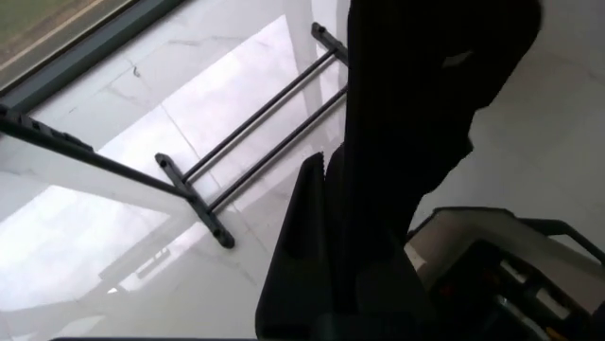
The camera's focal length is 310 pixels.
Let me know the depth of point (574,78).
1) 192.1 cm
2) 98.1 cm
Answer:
2
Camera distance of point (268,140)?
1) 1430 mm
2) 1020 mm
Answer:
2
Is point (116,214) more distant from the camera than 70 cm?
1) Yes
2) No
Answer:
1
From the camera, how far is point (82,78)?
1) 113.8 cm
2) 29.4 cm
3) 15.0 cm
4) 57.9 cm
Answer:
1
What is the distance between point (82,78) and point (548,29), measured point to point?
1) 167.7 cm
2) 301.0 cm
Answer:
1
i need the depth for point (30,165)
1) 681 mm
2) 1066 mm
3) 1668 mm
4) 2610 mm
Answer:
2
